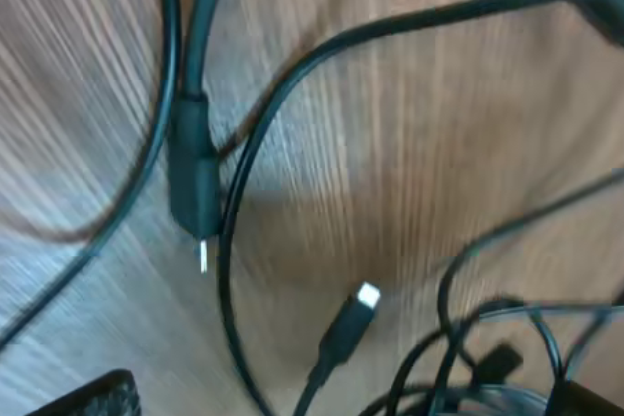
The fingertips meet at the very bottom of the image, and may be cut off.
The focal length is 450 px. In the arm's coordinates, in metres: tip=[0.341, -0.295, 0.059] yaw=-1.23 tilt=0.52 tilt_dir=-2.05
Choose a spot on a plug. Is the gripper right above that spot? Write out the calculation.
Plug: pixel (192, 171)
Going straight down, the gripper lands at: (265, 196)
Offset right in the picture: about -0.018 m
Offset up in the picture: about 0.020 m
Picture right, in the arm's axes = (cos(yaw), sin(yaw)) = (cos(-1.23), sin(-1.23)) = (0.334, -0.942)
Picture up, in the arm's axes = (-sin(yaw), cos(yaw)) = (0.942, 0.334)
Move = offset right * picture right + offset up * picture up = -0.018 * (0.334, -0.942) + 0.020 * (0.942, 0.334) = (0.013, 0.024) m
Target = tip + move = (0.341, -0.295) + (0.013, 0.024) = (0.354, -0.271) m
Distance to move = sqrt(0.013^2 + 0.024^2) = 0.027 m
Lined up (within 0.02 m)? 0.027 >= 0.02, so no
